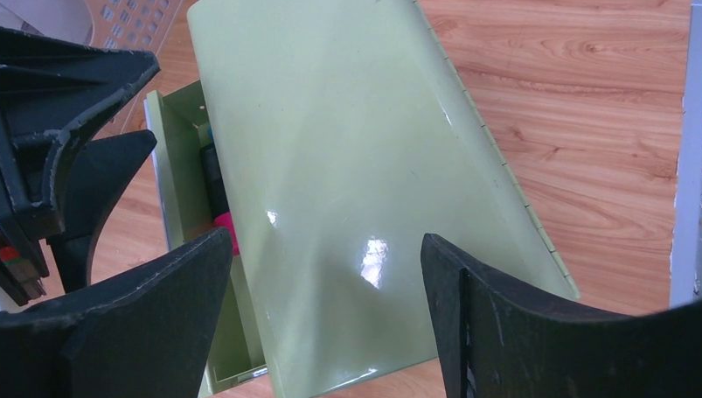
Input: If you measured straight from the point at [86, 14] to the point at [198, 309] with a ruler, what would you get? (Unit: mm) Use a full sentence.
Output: From the point at [86, 14] to the point at [198, 309] it is 462mm.
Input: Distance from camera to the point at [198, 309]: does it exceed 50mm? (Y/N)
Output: Y
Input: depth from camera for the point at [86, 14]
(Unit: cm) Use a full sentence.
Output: The depth of the point at [86, 14] is 41.2cm.
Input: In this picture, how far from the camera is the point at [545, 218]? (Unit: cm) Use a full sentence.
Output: Seen from the camera, the point at [545, 218] lies at a depth of 35.5cm.
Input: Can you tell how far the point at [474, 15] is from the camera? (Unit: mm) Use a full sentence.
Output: From where the picture was taken, the point at [474, 15] is about 433mm away.
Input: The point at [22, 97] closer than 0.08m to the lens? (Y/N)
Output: N
